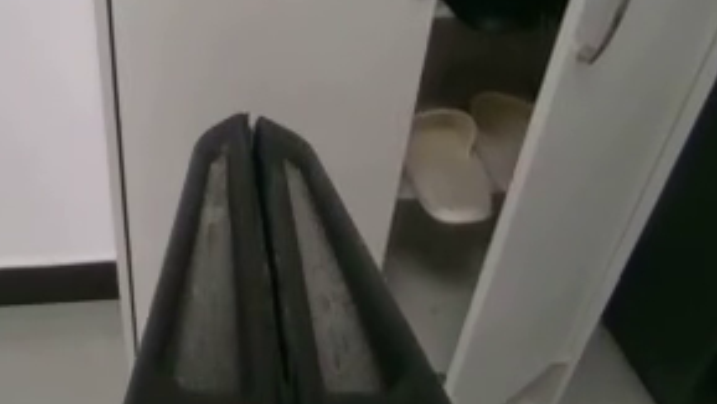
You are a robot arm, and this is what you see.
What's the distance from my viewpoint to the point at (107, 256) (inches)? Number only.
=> 38.2
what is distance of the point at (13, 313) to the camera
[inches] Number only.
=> 38.0
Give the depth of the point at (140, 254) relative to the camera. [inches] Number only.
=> 25.5
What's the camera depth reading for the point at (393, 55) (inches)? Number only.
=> 23.6
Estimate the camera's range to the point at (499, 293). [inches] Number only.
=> 27.2
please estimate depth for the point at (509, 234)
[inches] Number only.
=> 24.9
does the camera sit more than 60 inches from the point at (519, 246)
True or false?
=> false
